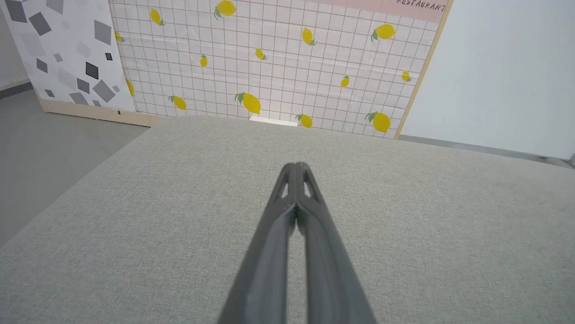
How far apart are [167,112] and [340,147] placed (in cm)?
94.7

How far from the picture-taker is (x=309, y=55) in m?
0.86

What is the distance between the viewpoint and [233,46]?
0.87 m

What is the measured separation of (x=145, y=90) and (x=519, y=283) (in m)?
1.28

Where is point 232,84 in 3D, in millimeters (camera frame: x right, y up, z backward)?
(-234, 300, -951)

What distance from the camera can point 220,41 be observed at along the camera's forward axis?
0.86 meters

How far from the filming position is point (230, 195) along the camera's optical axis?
290 millimetres

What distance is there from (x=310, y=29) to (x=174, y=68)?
590mm

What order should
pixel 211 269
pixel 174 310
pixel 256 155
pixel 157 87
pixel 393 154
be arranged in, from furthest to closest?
pixel 157 87 → pixel 393 154 → pixel 256 155 → pixel 211 269 → pixel 174 310

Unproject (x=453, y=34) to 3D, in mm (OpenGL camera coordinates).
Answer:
(741, 524, -937)

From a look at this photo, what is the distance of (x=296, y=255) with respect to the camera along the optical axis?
8.94 inches

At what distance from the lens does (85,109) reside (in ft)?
3.61

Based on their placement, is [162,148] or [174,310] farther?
[162,148]

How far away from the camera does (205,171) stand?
32.7cm

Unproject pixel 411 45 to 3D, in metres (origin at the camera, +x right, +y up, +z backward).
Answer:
(0.474, 0.409, -0.815)

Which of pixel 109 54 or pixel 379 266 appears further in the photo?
pixel 109 54

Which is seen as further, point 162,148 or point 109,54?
point 109,54

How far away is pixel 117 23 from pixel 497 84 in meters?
1.73

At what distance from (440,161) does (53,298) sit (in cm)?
58.1

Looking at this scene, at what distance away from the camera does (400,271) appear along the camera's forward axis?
22.5 centimetres

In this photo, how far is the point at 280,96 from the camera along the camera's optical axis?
3.165ft

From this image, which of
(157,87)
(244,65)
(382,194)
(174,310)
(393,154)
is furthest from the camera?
(157,87)

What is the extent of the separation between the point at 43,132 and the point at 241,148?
4.166 feet
